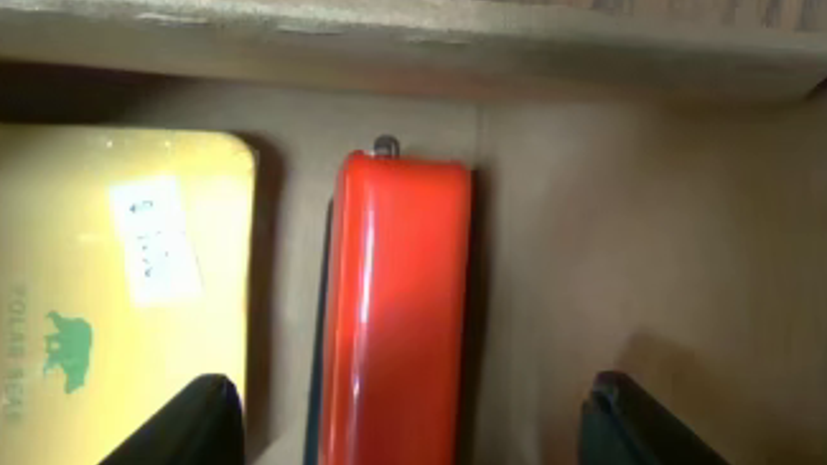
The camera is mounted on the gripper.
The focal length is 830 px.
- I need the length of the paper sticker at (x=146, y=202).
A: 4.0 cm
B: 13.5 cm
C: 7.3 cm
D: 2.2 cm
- D
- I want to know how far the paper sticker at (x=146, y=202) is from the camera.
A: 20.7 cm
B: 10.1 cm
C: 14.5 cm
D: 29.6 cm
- C
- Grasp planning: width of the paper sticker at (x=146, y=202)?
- 1.1 cm
